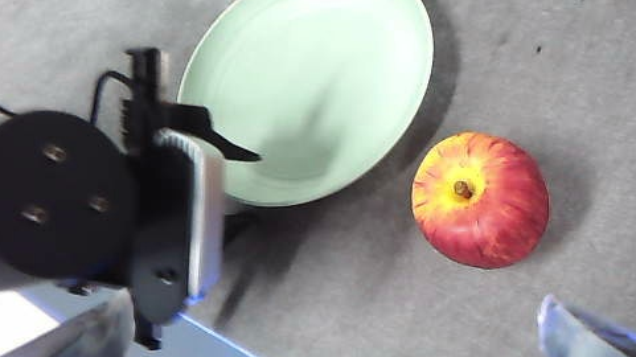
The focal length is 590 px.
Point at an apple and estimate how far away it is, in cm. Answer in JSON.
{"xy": [479, 187], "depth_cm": 30.0}
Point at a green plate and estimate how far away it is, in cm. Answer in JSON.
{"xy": [308, 73], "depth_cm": 45.1}
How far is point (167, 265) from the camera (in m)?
0.26
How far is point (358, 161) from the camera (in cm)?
40.1
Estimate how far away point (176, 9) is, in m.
0.54
